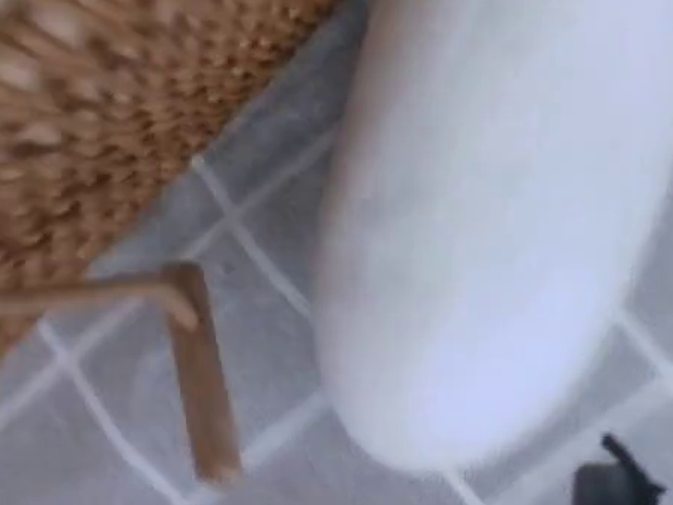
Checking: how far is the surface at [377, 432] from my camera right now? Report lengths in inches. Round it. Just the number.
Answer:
9
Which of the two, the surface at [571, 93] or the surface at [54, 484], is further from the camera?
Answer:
surface at [54, 484]
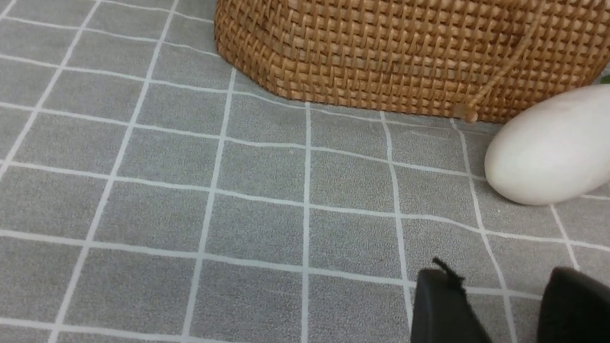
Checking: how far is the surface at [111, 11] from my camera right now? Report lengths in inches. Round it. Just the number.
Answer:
14
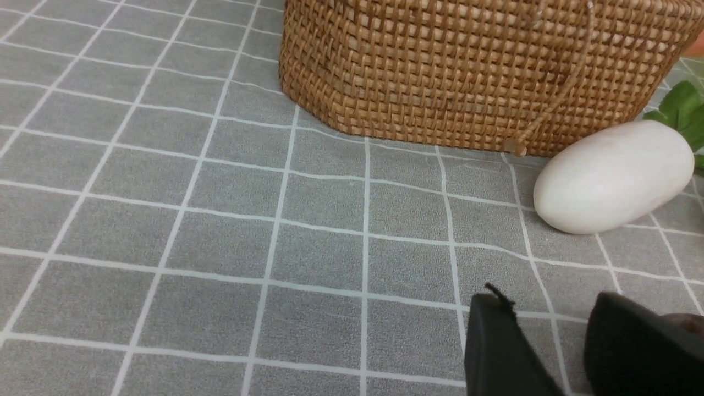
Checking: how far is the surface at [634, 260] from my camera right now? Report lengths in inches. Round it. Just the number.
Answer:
12
